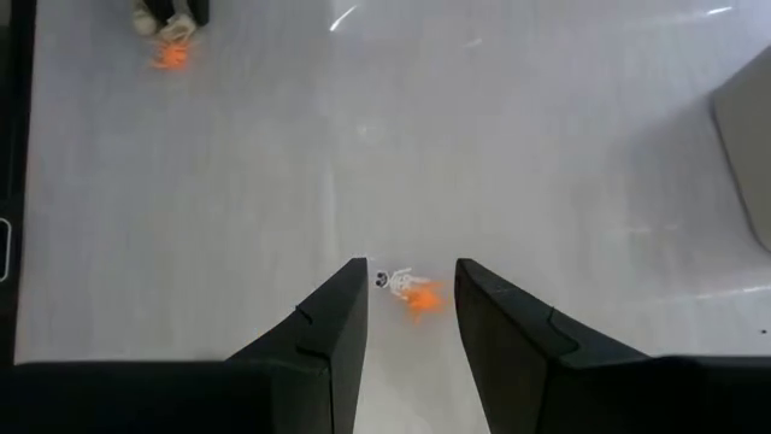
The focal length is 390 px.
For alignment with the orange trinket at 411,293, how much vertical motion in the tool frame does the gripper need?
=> 0.073 metres down
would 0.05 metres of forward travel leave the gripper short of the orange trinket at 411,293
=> yes
